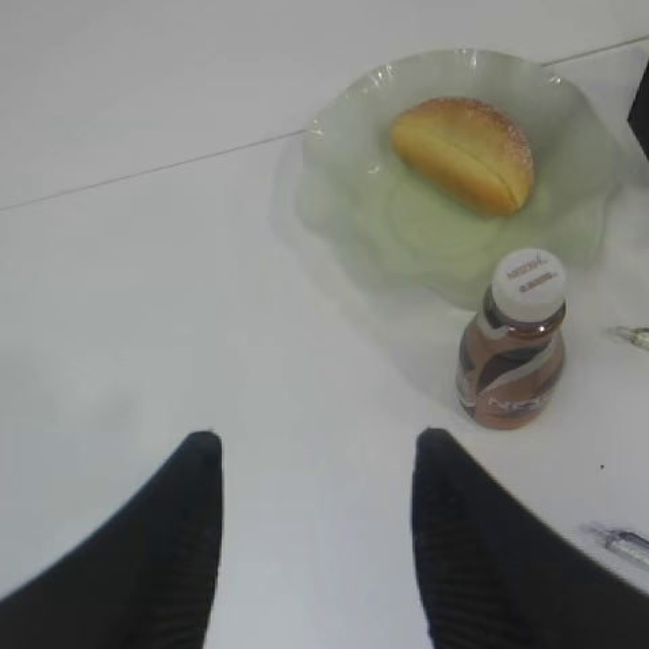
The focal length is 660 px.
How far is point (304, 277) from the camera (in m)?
0.51
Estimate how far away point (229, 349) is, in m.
0.49
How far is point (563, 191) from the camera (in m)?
0.47
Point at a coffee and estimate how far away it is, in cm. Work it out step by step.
Position in the image: (511, 345)
Edges: (461, 337), (562, 339)
Size in pixels = √((562 − 461)² + (339 − 337)²) = 101 px
True size ≈ 5.3 cm
Distance = focal length × true size ÷ size in pixels = 660 × 5.3 ÷ 101 = 34.6 cm
